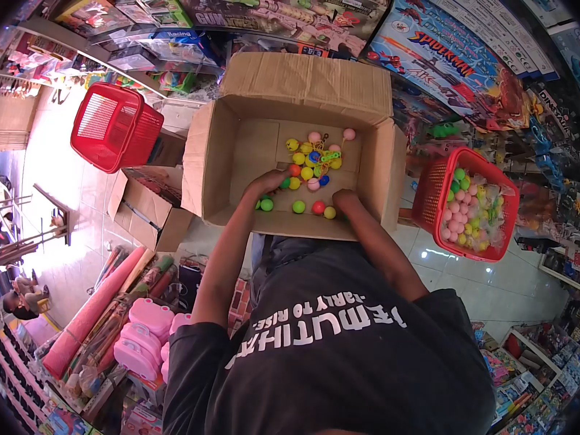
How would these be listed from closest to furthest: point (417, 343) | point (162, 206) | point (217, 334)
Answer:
point (417, 343)
point (217, 334)
point (162, 206)

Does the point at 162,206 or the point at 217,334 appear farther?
the point at 162,206

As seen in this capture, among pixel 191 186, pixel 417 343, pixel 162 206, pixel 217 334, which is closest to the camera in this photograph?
pixel 417 343

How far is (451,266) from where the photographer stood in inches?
58.13

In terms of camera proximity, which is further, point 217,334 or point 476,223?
point 476,223

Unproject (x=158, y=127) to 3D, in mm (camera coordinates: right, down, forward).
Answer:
(-502, -343, 695)

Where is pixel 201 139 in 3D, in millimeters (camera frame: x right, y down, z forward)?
(-196, -173, 447)

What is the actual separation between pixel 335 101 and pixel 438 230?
40.7cm

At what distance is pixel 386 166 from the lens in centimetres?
46.3

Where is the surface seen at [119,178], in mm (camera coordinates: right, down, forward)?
(-943, -217, 954)

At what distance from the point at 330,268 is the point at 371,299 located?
0.300 ft

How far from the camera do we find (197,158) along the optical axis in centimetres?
46.2

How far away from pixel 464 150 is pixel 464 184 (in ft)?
0.45

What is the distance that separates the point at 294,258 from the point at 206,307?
0.645 feet

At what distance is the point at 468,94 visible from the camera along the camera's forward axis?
330 millimetres

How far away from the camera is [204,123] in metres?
0.44

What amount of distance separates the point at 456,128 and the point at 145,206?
1480 mm

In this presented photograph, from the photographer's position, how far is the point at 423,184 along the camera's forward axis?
62.1 centimetres

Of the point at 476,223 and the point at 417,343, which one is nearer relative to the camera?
the point at 417,343

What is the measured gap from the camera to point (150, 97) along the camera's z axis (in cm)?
115.6

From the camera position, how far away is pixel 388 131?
0.45 metres

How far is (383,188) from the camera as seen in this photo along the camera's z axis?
0.48 meters

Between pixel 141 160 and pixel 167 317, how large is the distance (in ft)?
2.38
